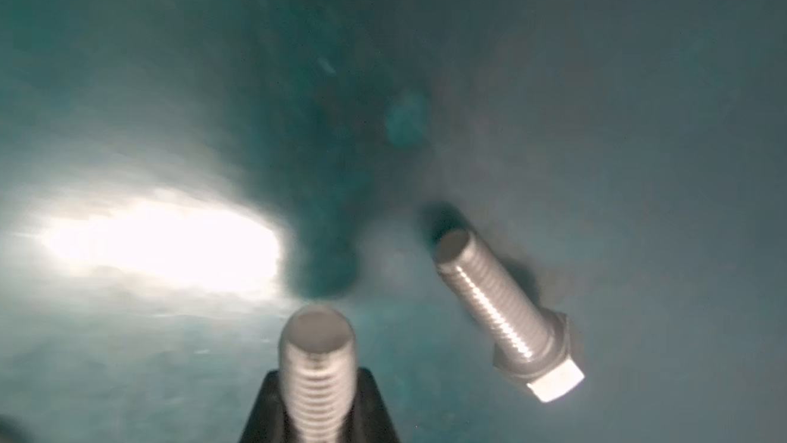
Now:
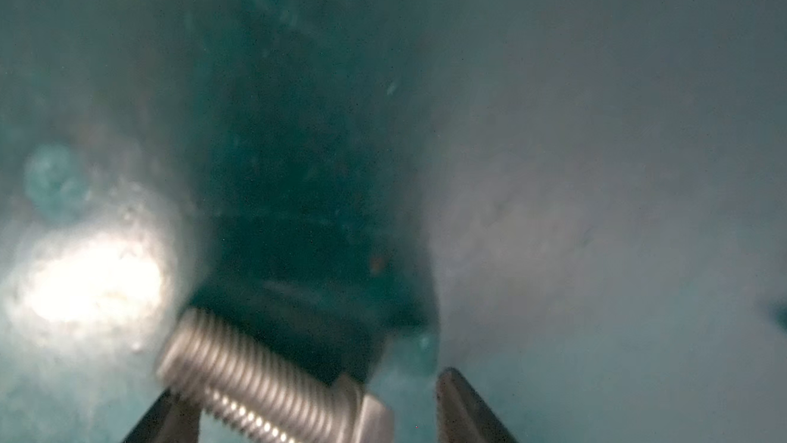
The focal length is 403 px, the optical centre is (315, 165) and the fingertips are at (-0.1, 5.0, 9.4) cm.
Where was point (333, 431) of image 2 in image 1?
[543, 334]
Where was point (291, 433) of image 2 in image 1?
[519, 329]
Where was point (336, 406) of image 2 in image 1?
[544, 318]
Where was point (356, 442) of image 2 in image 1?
[566, 342]
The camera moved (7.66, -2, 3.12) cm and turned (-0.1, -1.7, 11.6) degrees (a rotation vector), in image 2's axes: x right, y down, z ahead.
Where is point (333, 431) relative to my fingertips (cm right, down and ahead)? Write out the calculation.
Same point in image 1: (543, 334)
Lens distortion: small
With the camera's turn undone = (543, 334) rotated by (0.1, 1.7, -11.6) degrees = (589, 285)
Disparity in x = 589 - 333 = 256 px
Pixels from centre = 589 - 315 = 274 px
Depth = (focal length × move right - pixels from centre × move ahead) / disparity = (403 × 7.66 - 274 × 3.12) / 256 = (3086.98 - 854.88) / 256 = 2232.1 / 256 = 8.7 cm
Right of the camera ≈ 0.4 cm
Down from the camera ≈ 5.4 cm
Offset = (right, down, depth) - fingertips = (0.4, 5.4, 8.7) - (-0.1, 5.0, 9.4) = (0.5, 0.4, -0.7) cm
Between the fingers? yes
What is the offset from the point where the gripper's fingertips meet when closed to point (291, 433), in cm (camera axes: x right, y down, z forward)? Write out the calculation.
Same point in image 1: (519, 329)
Lens distortion: small
With the camera's turn undone = (519, 329) rotated by (0.1, 1.7, -11.6) degrees = (563, 285)
Disparity in x = 563 - 291 = 272 px
Pixels from centre = 563 - 315 = 248 px
Depth = (focal length × move right - pixels from centre × move ahead) / disparity = (403 × 7.66 - 248 × 3.12) / 272 = (3086.98 - 773.76) / 272 = 2313.22 / 272 = 8.5 cm
Right of the camera ≈ -0.5 cm
Down from the camera ≈ 5.3 cm
Offset = (right, down, depth) - fingertips = (-0.5, 5.3, 8.5) - (-0.1, 5.0, 9.4) = (-0.4, 0.3, -0.9) cm
Between the fingers? yes
